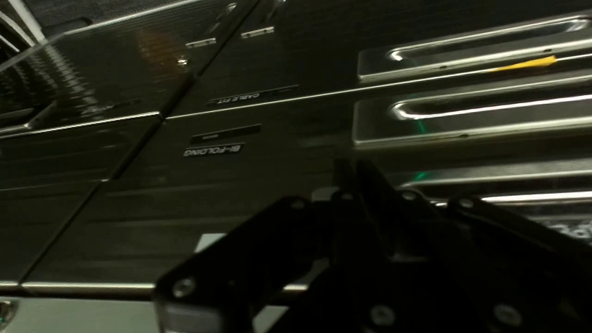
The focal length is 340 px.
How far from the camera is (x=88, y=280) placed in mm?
190

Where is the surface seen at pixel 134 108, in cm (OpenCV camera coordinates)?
(-17.1, -6.3, 36.0)

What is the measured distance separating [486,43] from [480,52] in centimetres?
1.7

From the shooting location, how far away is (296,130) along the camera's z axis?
25.8cm

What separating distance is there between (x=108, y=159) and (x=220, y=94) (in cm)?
11.9

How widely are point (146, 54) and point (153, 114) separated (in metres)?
0.231

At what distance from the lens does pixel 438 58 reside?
28.6 centimetres

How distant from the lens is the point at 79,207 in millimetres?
248

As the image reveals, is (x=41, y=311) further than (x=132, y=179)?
No

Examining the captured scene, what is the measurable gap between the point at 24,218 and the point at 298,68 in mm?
262

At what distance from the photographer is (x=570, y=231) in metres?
0.146

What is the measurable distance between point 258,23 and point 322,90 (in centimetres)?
26.1

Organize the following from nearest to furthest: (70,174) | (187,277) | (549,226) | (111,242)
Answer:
(187,277) → (549,226) → (111,242) → (70,174)

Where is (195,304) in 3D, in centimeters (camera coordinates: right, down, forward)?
(-2.3, 3.2, 7.8)

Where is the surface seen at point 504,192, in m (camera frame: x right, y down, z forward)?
(0.104, 0.012, 0.169)

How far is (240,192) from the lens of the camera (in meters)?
0.218

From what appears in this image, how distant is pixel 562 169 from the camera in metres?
0.171

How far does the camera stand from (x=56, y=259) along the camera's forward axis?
8.26 inches

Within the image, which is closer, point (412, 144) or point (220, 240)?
point (220, 240)

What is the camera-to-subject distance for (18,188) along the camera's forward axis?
0.292m

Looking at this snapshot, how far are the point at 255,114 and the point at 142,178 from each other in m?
0.104

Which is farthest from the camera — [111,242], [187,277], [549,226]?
[111,242]
